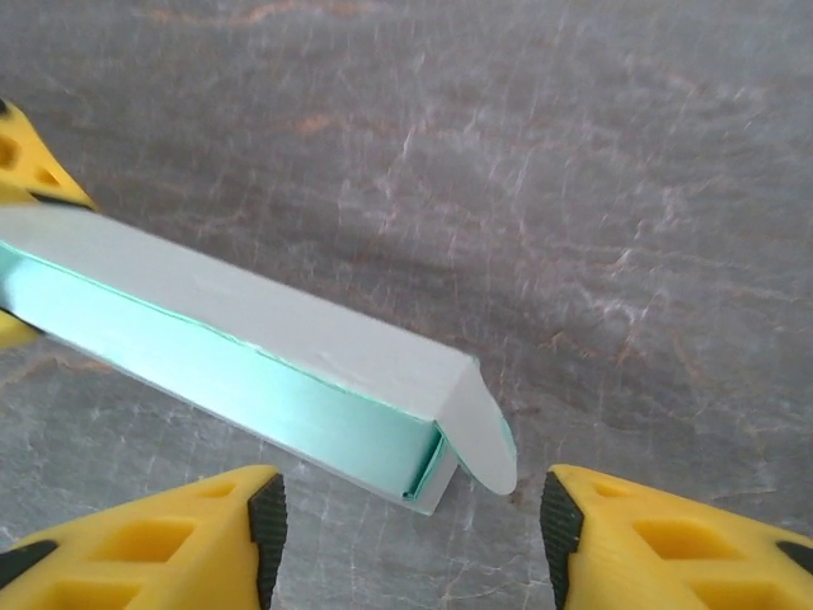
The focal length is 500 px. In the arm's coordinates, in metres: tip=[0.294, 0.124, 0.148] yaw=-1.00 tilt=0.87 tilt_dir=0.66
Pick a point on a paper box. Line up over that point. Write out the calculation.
Paper box: at (388, 407)
Where the gripper would land: (444, 504)
Gap right in the image ≈ -0.006 m
Gap up in the image ≈ 0.015 m
Image right, in the arm's axes = (cos(yaw), sin(yaw)) = (cos(-1.00), sin(-1.00)) = (0.540, -0.841)
Image up, in the arm's axes = (-sin(yaw), cos(yaw)) = (0.841, 0.540)
Move = gap right × image right + gap up × image up = -0.006 × (0.540, -0.841) + 0.015 × (0.841, 0.540) = (0.009, 0.013) m
Goal = tip + move = (0.294, 0.124) + (0.009, 0.013) = (0.303, 0.137) m
Distance to move = √(0.009² + 0.013²) = 0.016 m
Already lined up (within 0.02 m)? 0.016 < 0.02, so yes
